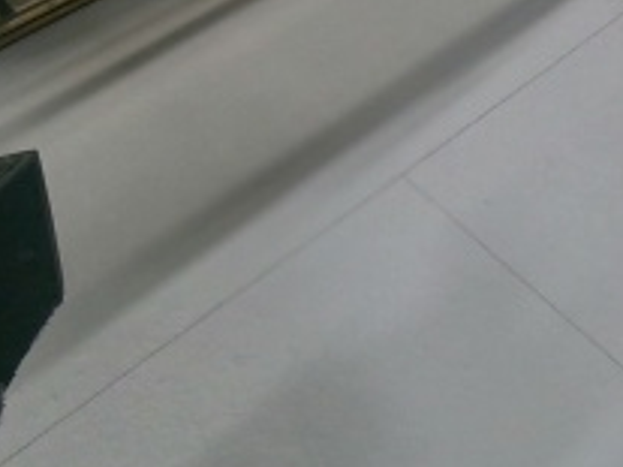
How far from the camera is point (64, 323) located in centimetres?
15.7

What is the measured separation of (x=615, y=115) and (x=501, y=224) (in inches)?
2.04

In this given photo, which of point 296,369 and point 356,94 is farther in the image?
point 356,94

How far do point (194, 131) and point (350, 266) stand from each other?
62 millimetres

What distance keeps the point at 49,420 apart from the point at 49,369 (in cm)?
1.2

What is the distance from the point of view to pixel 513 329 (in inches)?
5.96

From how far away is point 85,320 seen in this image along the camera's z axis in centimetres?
15.8

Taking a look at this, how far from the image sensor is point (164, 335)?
15.5 cm

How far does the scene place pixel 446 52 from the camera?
200 mm

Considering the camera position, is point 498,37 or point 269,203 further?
point 498,37

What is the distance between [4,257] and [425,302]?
0.332ft

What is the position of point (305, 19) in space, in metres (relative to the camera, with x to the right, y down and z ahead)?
(-0.002, -0.069, 0.210)

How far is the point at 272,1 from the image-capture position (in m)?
0.216

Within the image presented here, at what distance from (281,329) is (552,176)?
0.084 m

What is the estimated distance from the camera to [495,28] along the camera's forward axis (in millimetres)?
204

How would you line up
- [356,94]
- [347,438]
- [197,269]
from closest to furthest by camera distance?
[347,438] → [197,269] → [356,94]

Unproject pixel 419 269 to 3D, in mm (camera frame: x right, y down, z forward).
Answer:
(27, 9, 161)

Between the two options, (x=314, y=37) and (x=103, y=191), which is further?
(x=314, y=37)

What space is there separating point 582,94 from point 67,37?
16.0 centimetres

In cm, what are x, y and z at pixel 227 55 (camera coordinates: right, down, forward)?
(-2.6, -5.5, 20.3)

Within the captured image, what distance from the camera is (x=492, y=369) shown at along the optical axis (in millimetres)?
147

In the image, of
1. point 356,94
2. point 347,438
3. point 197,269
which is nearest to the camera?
point 347,438

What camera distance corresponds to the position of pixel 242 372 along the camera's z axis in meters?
0.149
